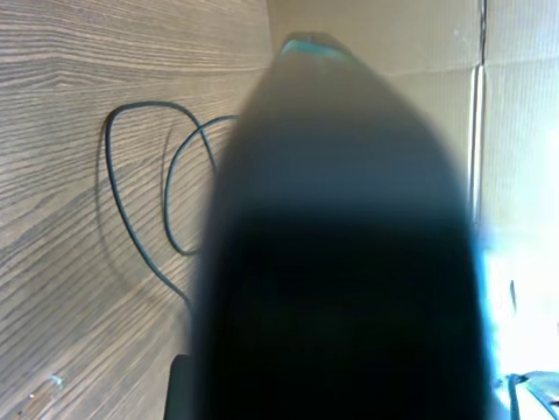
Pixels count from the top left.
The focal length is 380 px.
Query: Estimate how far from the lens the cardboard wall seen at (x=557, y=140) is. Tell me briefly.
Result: The depth is 0.769 m.
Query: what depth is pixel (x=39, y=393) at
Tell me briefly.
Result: It's 0.277 m away.
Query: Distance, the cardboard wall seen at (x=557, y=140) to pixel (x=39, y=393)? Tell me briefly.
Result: Somewhere around 0.938 m.
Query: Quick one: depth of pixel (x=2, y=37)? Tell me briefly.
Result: The depth is 0.262 m.
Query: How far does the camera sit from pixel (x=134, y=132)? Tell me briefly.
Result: 0.395 m.
